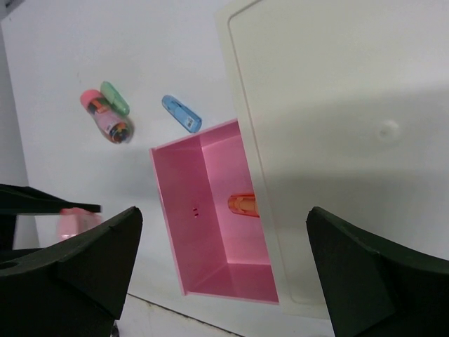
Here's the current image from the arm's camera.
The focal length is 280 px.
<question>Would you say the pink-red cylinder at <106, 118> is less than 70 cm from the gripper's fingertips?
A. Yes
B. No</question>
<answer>A.</answer>
